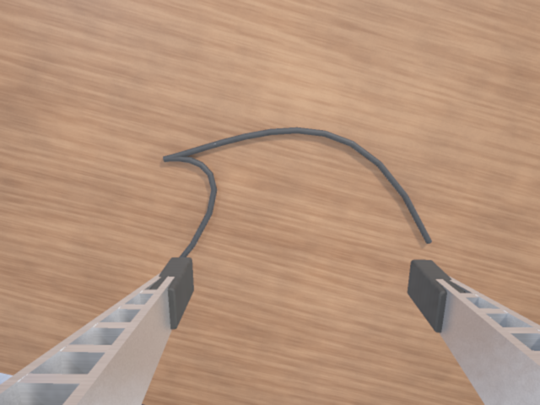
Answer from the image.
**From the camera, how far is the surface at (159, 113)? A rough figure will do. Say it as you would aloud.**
Thirty-two centimetres

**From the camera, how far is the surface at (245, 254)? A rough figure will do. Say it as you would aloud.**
Thirty-five centimetres

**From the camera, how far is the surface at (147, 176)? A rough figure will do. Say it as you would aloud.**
Thirty-three centimetres

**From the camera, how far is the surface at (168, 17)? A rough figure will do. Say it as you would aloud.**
Thirty centimetres

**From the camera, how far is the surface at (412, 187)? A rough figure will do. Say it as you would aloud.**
Thirty-three centimetres

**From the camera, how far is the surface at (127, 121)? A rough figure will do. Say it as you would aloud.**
Thirty-two centimetres

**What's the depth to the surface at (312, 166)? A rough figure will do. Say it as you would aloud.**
Thirty-three centimetres

